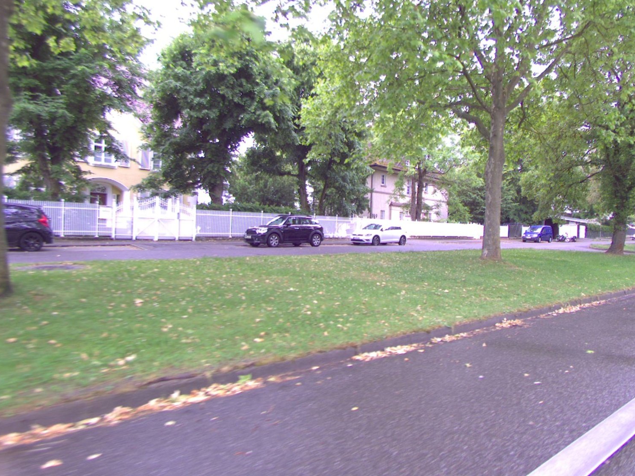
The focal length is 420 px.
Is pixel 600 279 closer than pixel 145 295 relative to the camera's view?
No

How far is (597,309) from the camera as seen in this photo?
8806 millimetres

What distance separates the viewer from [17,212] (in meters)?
14.1

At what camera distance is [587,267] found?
15.1m

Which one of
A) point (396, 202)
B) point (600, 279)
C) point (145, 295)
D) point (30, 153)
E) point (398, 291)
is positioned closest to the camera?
point (145, 295)

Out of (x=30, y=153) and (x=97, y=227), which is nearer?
(x=97, y=227)

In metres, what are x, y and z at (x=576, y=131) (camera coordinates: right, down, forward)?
(13.27, -5.25, 20.79)

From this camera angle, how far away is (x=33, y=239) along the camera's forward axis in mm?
14314

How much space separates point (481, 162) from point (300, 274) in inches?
540

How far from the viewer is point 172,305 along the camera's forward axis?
6.60 meters

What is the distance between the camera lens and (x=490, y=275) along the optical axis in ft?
38.0

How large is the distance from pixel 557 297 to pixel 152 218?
18745 millimetres

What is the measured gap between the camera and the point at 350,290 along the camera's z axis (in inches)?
340

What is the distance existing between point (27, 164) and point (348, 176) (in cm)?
1830

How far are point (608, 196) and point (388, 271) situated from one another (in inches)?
699

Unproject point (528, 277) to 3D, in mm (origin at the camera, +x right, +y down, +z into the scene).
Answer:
(6060, 1084, 11759)

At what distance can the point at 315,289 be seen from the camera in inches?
329

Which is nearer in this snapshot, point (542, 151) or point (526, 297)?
point (526, 297)

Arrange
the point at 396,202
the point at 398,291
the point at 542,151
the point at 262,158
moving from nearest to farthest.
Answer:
the point at 398,291 < the point at 542,151 < the point at 262,158 < the point at 396,202

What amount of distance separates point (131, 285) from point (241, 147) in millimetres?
24804

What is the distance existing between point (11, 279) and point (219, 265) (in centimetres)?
437

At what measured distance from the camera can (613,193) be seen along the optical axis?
72.9 ft

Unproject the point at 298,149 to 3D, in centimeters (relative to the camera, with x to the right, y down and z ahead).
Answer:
(-121, -555, 2781)
